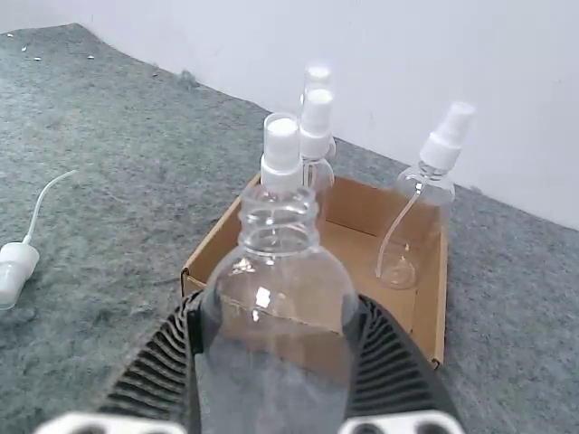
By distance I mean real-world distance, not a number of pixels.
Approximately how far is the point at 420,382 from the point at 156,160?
38.4cm

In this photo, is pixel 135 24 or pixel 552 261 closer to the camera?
pixel 552 261

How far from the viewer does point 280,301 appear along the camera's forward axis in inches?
4.35

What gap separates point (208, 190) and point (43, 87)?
0.955 ft

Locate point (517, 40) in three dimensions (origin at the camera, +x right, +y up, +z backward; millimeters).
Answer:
(200, 162, -373)

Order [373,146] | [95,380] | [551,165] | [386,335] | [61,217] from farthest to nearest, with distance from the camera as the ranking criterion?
[373,146], [551,165], [61,217], [95,380], [386,335]

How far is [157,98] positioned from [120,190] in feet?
0.674

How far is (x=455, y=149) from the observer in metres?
0.257

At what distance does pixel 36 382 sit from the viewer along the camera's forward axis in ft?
0.766

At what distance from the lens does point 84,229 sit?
33.1 cm

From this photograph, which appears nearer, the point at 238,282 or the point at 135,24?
the point at 238,282

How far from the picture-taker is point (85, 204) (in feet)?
1.161

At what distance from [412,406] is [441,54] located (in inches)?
15.72

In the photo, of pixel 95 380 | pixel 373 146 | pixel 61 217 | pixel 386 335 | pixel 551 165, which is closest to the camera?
pixel 386 335

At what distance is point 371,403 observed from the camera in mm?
90

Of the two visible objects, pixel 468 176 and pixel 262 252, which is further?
pixel 468 176

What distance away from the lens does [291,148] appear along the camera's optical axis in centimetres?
20.2

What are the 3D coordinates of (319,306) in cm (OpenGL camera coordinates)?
(0.6, -2.5, -11.2)

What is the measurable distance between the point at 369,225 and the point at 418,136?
0.502 ft

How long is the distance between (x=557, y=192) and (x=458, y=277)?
0.546 feet

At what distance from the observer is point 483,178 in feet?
1.491

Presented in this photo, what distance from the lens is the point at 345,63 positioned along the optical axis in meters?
0.463

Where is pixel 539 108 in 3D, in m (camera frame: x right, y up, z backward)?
(0.232, 0.105, -0.393)
